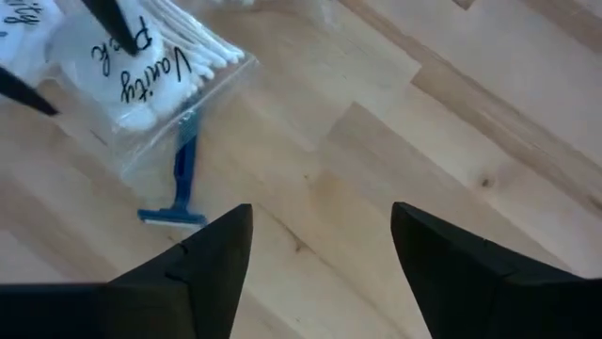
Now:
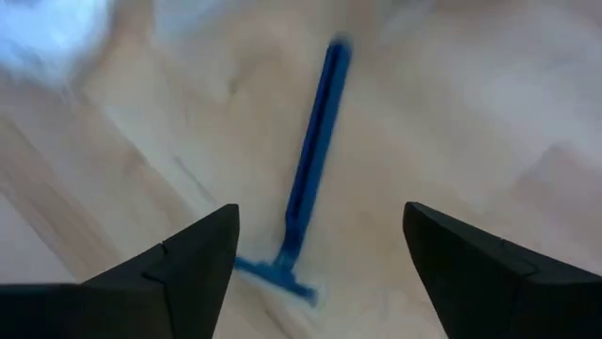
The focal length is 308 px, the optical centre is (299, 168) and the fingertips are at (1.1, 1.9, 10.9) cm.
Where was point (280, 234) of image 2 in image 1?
[175, 186]
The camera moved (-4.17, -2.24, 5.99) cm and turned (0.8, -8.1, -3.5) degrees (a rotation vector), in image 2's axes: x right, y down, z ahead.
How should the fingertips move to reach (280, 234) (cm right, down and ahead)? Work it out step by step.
Same point in image 1: (175, 186)
Lens distortion: small
Corrected for the turn = (175, 186) rotated by (-0.8, 8.1, 3.5) degrees = (222, 183)
Shift in x = 222 - 280 = -58 px
Pixels from centre = 222 - 299 = -77 px
Depth = (focal length * move right - pixels from centre * move ahead) / shift = (308 * (-4.17) - (-77) * 5.99) / (-58) = (-1284.36 - (-461.23)) / (-58) = -823.13 / (-58) = 14.2 cm
Right of the camera = (x - centre x) * depth / focal length = (280 - 299) * 14.2 / 308 = -0.9 cm
Down from the camera = (y - centre y) * depth / focal length = (234 - 168) * 14.2 / 308 = 3.0 cm
Offset = (right, down, depth) - fingertips = (-0.9, 3.0, 14.2) - (1.1, 1.9, 10.9) = (-2.0, 1.1, 3.3) cm
Between the fingers? no
